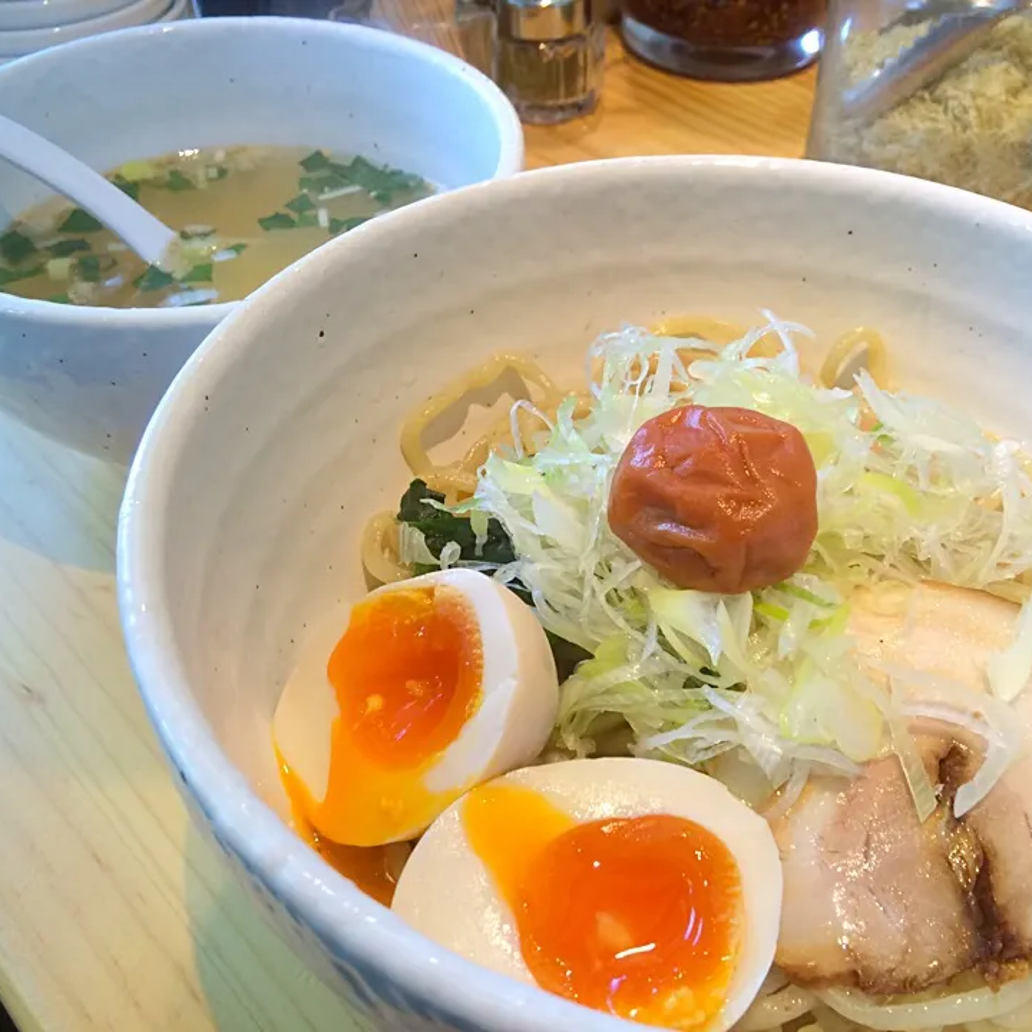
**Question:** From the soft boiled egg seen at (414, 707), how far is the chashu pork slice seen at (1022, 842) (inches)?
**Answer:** 3.5

